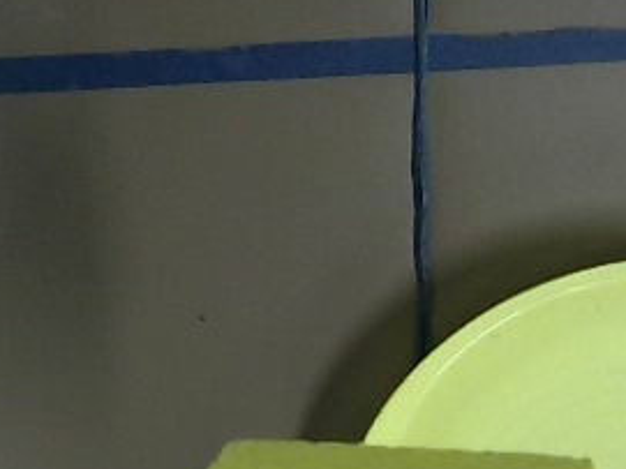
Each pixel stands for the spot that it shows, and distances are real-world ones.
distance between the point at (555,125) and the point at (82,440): 18 cm.
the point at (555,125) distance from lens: 30 cm.
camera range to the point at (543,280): 32 cm.
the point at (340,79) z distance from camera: 30 cm.
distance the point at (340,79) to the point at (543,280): 9 cm.
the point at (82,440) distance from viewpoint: 34 cm.
